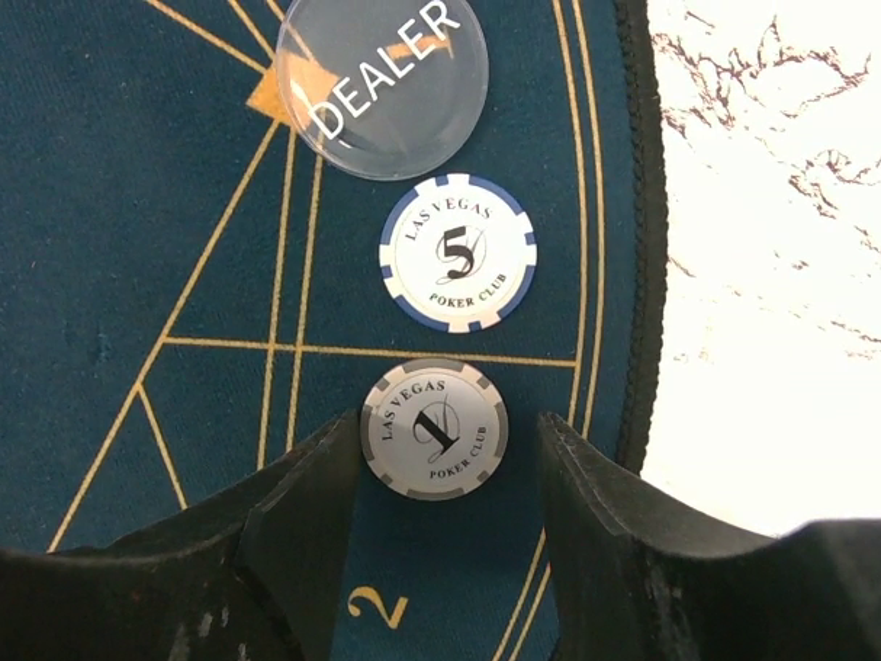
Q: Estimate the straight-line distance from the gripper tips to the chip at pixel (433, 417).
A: 6 mm
